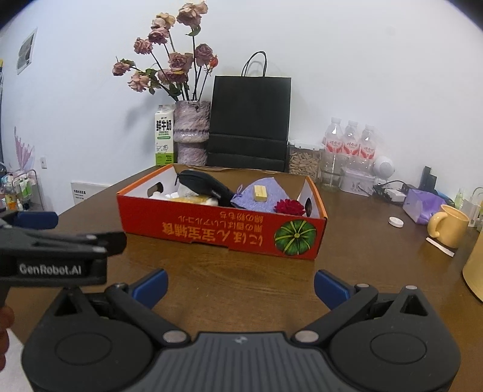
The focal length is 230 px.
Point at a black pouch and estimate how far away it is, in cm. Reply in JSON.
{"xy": [205, 183], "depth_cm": 36.8}
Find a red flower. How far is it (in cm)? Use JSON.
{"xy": [289, 207], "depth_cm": 37.3}
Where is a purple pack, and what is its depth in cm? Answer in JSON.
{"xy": [422, 205], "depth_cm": 46.5}
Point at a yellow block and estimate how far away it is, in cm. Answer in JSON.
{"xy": [260, 193], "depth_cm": 39.9}
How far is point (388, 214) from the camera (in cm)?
52.2
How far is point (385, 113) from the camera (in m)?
0.635
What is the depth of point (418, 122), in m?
0.601
